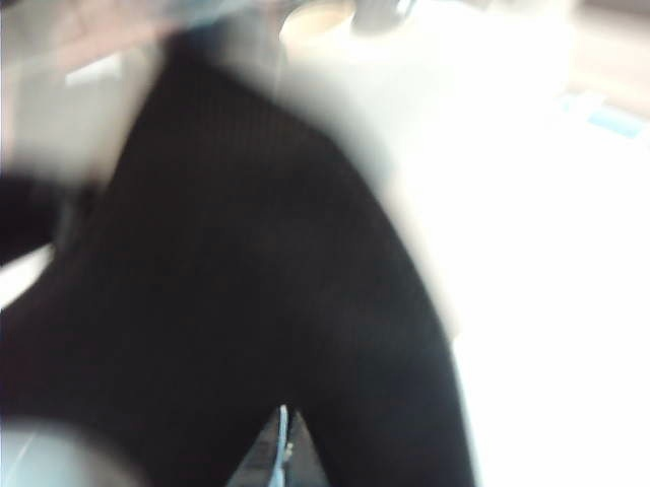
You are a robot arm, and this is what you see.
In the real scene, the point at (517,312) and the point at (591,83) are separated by 0.316 m, point to point.
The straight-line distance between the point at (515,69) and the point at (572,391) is 0.407 m.
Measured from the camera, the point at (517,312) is 0.321 m away.
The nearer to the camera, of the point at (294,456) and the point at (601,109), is the point at (294,456).
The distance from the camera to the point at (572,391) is 0.278 m.
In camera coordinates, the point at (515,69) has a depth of 0.549 m.
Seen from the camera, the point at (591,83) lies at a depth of 0.494 m.
